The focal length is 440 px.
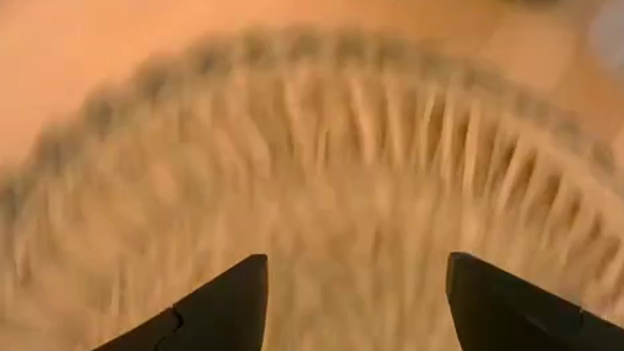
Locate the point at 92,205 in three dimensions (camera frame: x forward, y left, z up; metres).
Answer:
(0.181, 0.093, -0.013)

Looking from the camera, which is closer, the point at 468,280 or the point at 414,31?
the point at 468,280

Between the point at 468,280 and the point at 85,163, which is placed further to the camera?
the point at 85,163

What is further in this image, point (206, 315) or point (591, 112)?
point (591, 112)

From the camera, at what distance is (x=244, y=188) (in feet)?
0.65

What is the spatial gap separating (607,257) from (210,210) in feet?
0.68

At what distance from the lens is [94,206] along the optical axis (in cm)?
18.1

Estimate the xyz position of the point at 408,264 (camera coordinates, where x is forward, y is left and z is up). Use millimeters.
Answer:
(204, -45, -42)

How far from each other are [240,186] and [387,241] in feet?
0.24

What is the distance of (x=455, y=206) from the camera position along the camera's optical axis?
21.7 cm

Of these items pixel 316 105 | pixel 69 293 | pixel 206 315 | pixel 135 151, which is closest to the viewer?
pixel 206 315

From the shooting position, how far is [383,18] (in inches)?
9.57

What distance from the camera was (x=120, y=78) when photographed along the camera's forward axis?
201 mm

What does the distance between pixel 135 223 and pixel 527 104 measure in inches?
8.43

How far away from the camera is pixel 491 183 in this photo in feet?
0.74

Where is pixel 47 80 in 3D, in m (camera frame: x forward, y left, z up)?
(0.194, 0.119, 0.043)

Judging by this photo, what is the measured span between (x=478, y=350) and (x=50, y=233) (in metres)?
0.17

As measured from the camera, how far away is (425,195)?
215mm

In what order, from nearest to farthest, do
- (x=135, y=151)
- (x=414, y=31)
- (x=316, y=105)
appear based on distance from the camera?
(x=135, y=151), (x=316, y=105), (x=414, y=31)

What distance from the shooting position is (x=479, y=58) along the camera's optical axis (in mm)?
250

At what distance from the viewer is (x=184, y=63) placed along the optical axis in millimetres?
207

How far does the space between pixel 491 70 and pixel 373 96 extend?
0.248ft

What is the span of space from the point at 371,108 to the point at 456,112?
0.155ft
